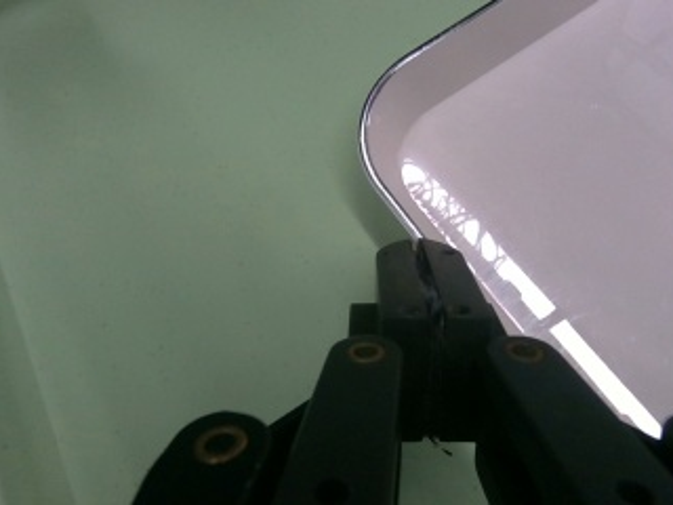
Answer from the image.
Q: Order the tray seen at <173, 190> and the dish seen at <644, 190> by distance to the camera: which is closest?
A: The dish
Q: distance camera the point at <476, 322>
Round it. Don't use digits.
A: Seven centimetres
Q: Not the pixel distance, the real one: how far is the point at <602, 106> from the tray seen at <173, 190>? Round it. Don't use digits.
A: Thirteen centimetres
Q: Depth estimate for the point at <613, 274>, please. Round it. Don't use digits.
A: Eleven centimetres
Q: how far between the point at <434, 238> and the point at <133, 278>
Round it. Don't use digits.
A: Nine centimetres
